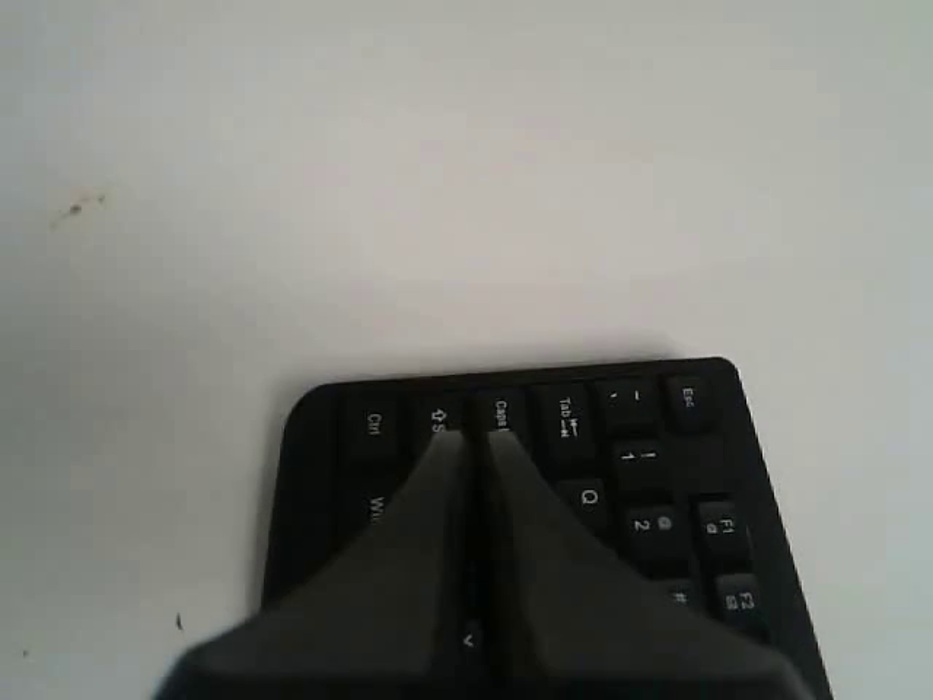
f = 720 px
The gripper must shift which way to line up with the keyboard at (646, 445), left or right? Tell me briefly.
From what I can see, right.
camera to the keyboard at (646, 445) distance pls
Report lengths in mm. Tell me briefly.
It's roughly 209 mm from the lens.
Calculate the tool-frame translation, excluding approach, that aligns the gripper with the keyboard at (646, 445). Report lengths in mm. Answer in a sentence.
It's 52 mm right and 34 mm down in the gripper's frame.
